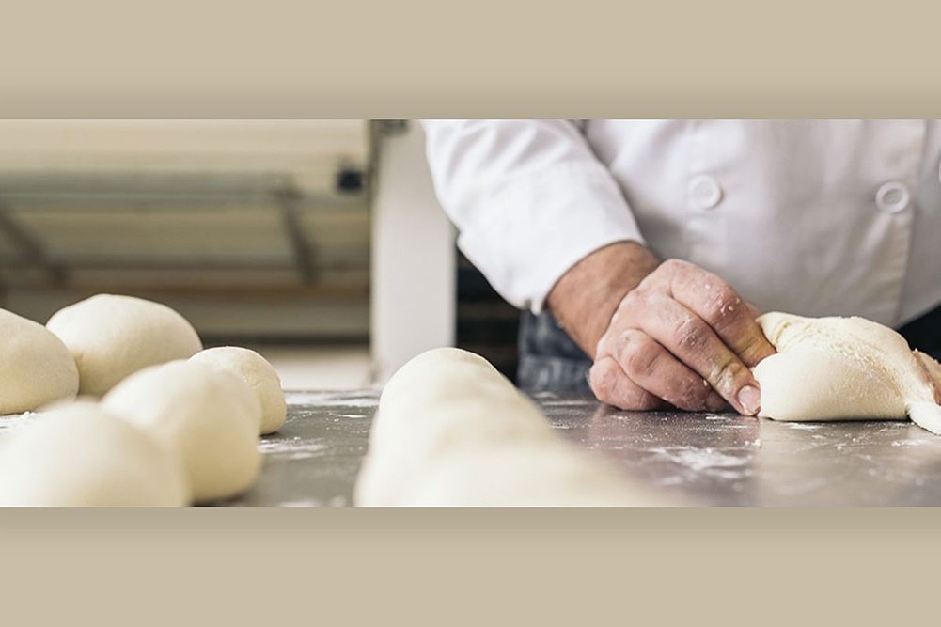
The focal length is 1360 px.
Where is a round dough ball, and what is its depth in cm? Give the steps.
Position in the image: (197, 423)
Opposite edges: (137, 372), (256, 474)
Size in pixels = √((256 - 137)² + (474 - 372)²) = 157 px
Real size ≈ 9.5 cm
Depth = focal length · real size / size in pixels = 1360 · 9.5 / 157 = 82.3 cm
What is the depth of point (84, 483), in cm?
75.8
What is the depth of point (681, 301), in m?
1.113
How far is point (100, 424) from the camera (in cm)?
76.8
